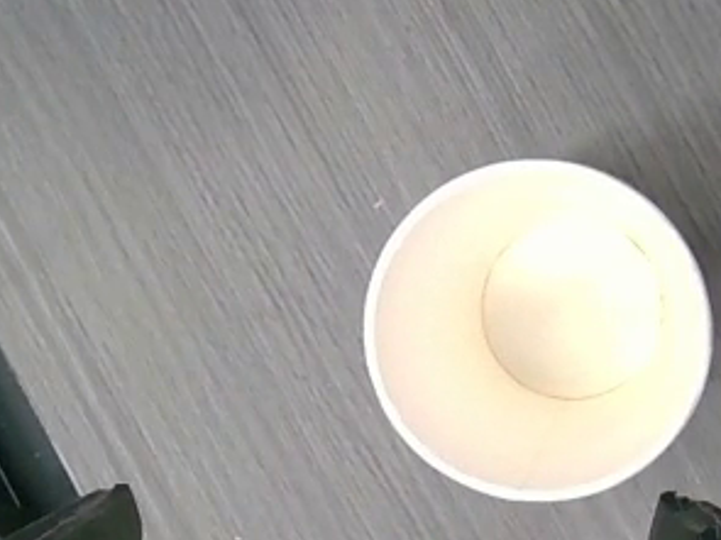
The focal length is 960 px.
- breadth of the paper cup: 9 cm
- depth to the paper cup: 33 cm
